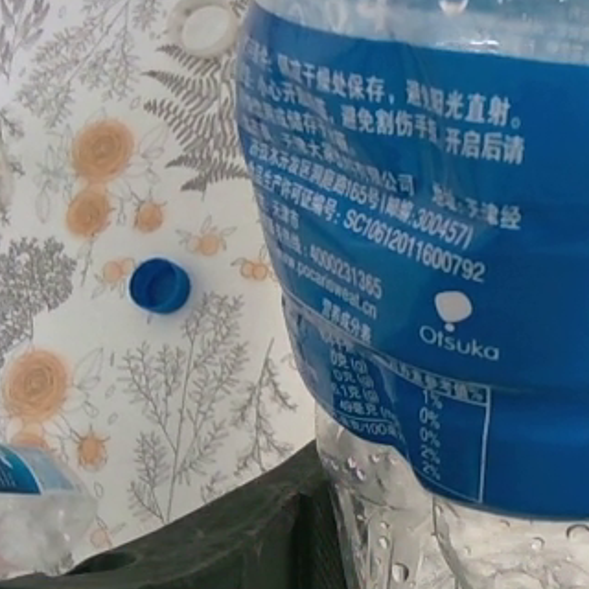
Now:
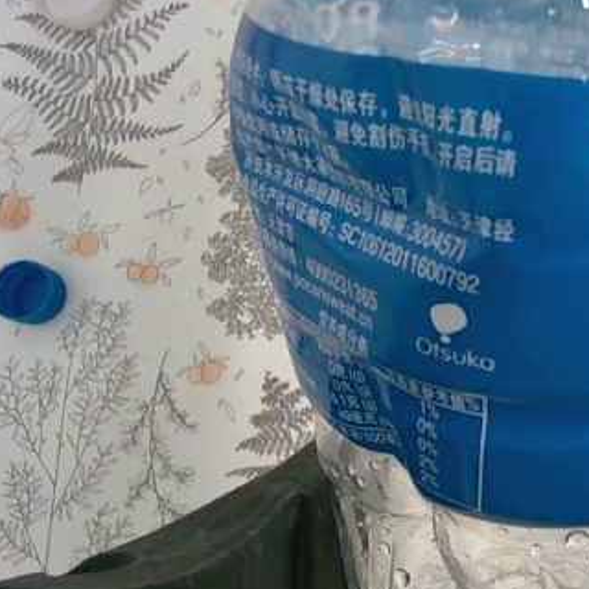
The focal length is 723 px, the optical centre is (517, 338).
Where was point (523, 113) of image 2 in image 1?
moved
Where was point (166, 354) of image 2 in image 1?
[272, 342]
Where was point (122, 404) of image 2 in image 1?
[234, 385]
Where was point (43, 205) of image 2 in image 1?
[173, 210]
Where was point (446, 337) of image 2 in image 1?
moved
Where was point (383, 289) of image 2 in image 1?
moved
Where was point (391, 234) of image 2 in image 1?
moved
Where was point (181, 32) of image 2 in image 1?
hidden
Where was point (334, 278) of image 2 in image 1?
moved
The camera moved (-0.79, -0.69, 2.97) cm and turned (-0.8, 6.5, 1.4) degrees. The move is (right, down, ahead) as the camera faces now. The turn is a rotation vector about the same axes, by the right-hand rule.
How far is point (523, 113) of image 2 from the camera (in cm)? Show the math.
In image 1: it moved, so can't triangulate
Estimated depth ≈ 5.4 cm
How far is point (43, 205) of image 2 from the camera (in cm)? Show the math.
In image 1: (173, 210)
Lens distortion: too large to triangulate
Estimated depth ≈ 37.0 cm
